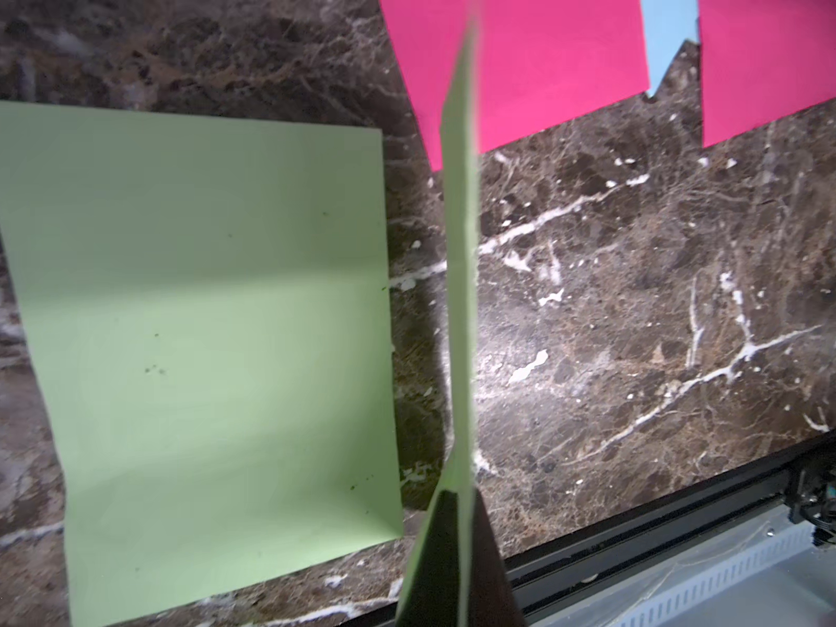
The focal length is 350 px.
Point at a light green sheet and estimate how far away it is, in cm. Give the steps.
Position in the image: (195, 236)
Edge pixels: (170, 115), (269, 578)
Apparent size = √((269 − 170)² + (578 − 115)²) = 473 px
Physical size ≈ 22.2 cm
Distance = focal length × physical size ÷ apparent size = 350 × 22.2 ÷ 473 = 16.4 cm
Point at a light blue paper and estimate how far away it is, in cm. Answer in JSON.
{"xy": [661, 22], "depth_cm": 21.1}
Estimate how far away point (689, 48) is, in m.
0.22
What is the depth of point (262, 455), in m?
0.18
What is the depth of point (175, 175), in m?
0.15
